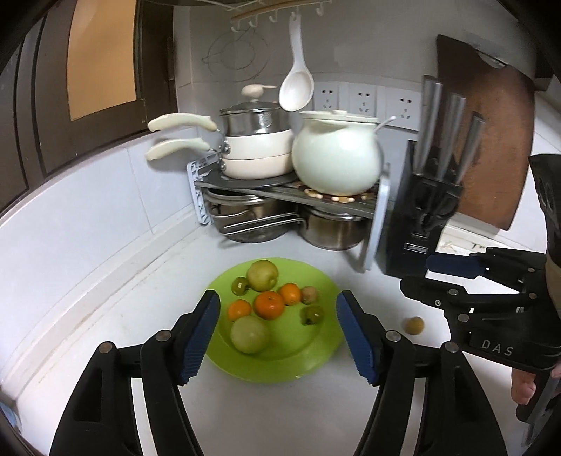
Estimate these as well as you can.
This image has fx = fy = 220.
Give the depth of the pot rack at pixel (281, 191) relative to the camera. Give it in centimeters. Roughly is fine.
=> Roughly 37 cm from the viewpoint.
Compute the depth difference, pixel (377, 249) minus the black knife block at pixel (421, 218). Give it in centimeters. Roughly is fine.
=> 14 cm.
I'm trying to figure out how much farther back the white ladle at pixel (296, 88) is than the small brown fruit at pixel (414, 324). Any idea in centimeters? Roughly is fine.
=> By about 9 cm.
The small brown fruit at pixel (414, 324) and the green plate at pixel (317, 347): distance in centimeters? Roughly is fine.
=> Approximately 15 cm.
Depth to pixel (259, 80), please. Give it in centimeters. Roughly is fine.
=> 39 cm, roughly.
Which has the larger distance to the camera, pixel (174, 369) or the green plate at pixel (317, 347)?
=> My answer is the green plate at pixel (317, 347).
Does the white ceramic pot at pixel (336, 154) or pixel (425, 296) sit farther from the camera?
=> The white ceramic pot at pixel (336, 154) is further away.
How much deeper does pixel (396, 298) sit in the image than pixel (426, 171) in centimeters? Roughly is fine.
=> 8 cm farther.
